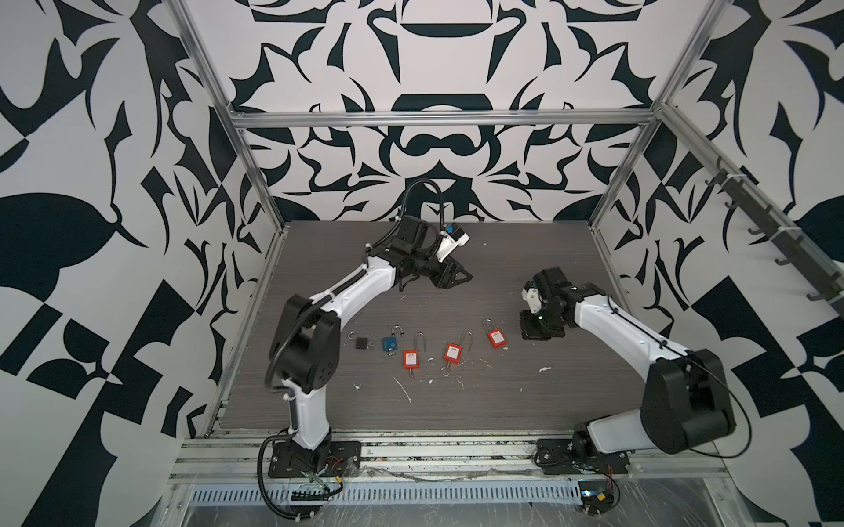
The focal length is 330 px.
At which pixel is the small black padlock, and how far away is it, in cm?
(359, 342), 94.0 cm
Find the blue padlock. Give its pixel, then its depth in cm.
(391, 343), 92.7 cm
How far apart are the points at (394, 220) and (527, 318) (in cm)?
66.9
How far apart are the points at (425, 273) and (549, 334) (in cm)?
32.7
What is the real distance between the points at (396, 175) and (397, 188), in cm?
4.7
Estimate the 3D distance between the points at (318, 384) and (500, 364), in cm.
54.8
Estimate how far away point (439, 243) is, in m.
0.76
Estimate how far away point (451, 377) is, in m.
0.88
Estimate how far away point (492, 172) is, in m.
1.13
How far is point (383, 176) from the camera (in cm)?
114.8
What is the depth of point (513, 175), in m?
1.15
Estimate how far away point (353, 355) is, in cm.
93.4
